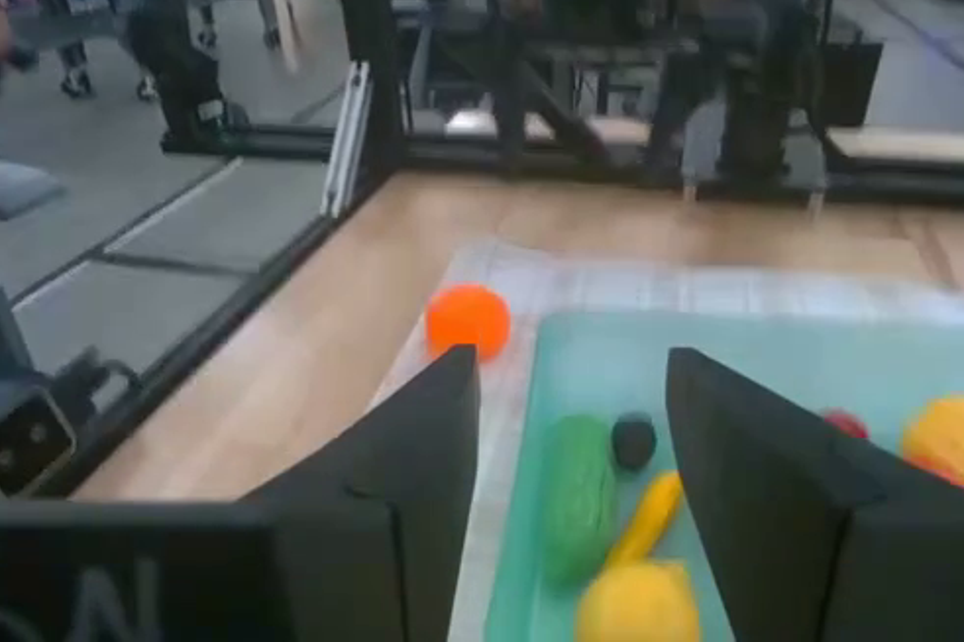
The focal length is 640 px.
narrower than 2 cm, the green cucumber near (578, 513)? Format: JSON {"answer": false}
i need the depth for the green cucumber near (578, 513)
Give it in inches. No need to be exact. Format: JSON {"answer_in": 10}
